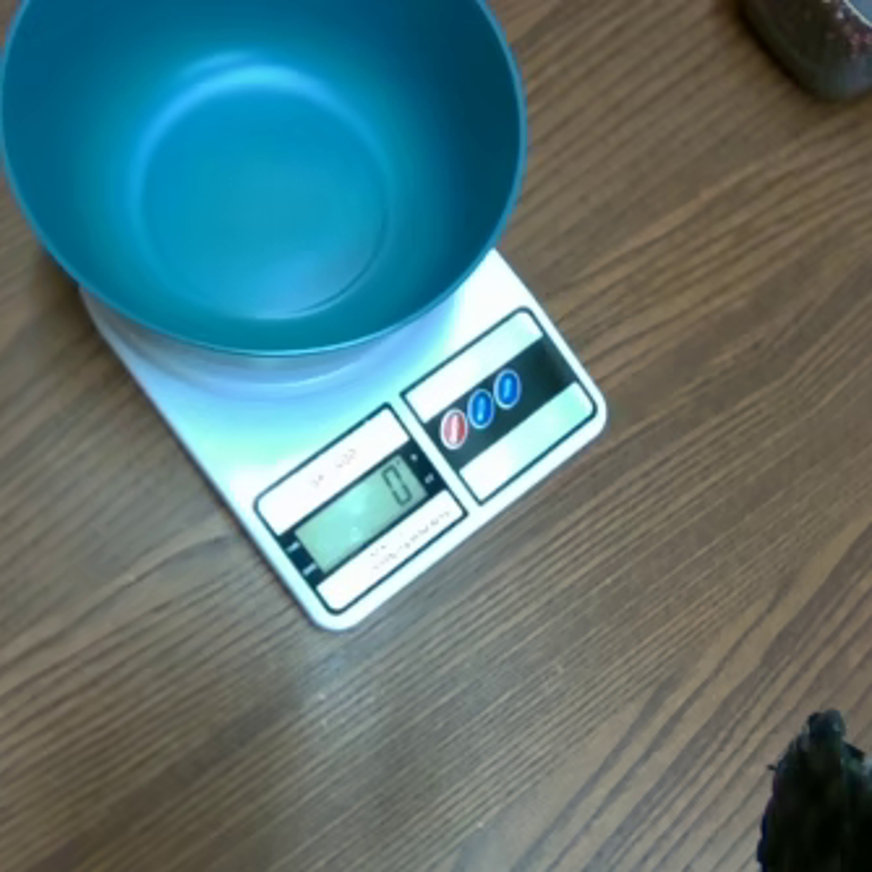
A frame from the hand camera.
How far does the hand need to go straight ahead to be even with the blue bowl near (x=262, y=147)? 27.9 cm in the pointing direction.
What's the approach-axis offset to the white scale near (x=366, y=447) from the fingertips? 23.2 cm forward.
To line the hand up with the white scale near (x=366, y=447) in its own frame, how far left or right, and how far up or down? Shift 0.7 cm to the left and 6.6 cm down.
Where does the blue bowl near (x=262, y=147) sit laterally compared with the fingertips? I'd say 4.7 cm to the left.
